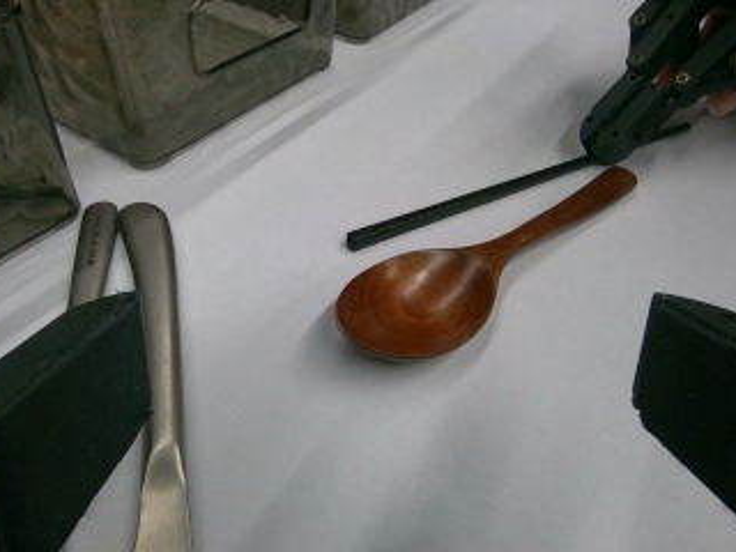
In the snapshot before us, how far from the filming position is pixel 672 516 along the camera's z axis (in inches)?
5.70

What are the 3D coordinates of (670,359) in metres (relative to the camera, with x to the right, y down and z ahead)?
(0.045, 0.012, 0.075)

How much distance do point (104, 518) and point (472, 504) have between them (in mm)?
97

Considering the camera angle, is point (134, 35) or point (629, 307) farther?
point (629, 307)

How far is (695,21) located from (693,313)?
0.24 meters

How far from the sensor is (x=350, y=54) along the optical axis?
322mm

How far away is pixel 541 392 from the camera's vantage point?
0.17 metres

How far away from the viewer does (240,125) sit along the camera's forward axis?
25.1 centimetres

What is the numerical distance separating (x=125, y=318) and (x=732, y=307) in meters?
0.23

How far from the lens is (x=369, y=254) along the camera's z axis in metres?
0.20

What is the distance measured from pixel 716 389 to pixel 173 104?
212 mm

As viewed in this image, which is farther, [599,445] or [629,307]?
[629,307]

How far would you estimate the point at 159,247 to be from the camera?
0.18 meters

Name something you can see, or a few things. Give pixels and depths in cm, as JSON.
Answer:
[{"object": "chopstick", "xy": [470, 205], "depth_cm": 22.7}]

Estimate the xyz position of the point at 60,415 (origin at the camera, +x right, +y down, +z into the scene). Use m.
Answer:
(-0.040, 0.018, 0.063)

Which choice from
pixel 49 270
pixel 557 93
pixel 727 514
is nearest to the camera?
pixel 727 514

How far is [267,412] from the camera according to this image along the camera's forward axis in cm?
14.9

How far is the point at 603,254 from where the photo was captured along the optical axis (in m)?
0.22
